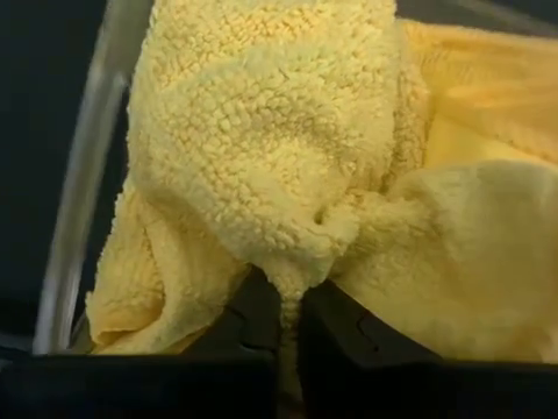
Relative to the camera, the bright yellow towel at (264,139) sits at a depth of 87 millimeters.
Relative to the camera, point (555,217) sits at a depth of 91 millimeters.
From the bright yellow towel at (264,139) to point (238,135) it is 6 millimeters.
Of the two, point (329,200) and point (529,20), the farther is point (529,20).
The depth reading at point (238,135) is 85 millimeters.
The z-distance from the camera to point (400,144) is 107 millimeters.
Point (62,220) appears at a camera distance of 178 millimeters.
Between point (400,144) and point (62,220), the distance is 159 millimeters.
